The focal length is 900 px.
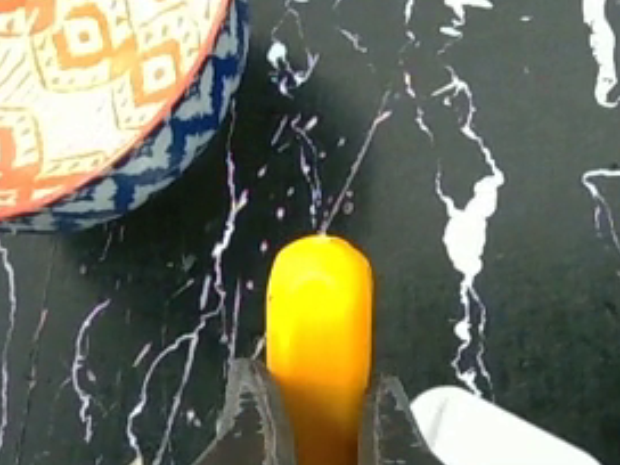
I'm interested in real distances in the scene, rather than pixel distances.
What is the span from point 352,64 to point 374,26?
0.01 meters

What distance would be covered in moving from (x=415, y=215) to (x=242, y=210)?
5.0cm

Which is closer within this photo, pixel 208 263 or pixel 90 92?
pixel 208 263

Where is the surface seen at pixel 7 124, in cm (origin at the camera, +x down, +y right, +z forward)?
(-3.2, -9.0, 27.4)

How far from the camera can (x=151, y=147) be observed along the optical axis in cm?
20.7

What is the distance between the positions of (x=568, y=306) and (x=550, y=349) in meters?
0.01

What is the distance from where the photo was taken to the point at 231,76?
8.81 inches

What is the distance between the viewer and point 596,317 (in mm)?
206

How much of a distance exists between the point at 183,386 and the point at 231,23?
0.309 ft

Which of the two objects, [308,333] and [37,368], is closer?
[308,333]

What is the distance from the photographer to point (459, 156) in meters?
0.23

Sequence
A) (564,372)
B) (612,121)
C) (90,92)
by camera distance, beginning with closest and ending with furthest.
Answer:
(564,372)
(612,121)
(90,92)

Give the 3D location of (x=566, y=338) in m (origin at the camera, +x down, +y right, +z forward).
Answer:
(0.025, 0.060, 0.207)

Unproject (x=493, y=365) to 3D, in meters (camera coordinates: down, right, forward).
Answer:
(0.032, 0.044, 0.210)

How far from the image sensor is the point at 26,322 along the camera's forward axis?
0.867ft

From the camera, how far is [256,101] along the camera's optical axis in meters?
0.27

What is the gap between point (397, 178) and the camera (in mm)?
239

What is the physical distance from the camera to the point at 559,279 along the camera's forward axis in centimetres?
21.3

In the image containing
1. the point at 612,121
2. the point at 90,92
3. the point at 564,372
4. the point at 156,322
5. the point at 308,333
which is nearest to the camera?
the point at 308,333

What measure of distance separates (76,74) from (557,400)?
0.17m

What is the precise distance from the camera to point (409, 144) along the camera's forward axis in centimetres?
24.2

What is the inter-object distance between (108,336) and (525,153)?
12.4 centimetres

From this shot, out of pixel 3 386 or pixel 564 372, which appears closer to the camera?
pixel 564 372
